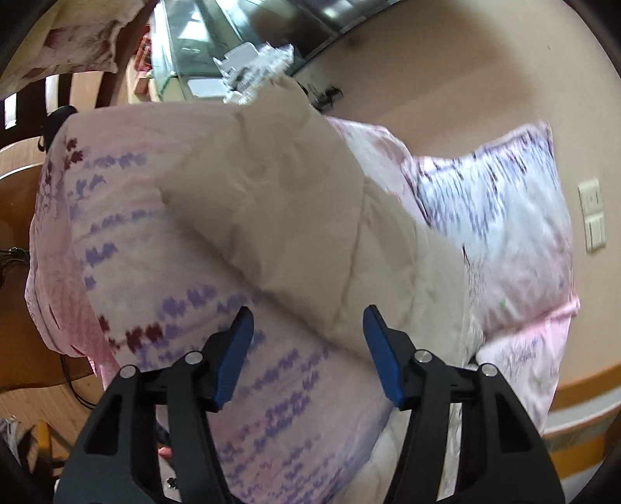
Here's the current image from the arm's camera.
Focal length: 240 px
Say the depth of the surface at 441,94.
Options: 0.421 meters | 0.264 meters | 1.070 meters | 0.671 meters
0.421 meters
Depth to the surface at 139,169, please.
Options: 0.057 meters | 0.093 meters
0.093 meters
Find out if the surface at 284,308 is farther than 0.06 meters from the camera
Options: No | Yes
Yes
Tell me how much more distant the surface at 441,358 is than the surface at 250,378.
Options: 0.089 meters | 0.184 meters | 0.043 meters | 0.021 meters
0.089 meters
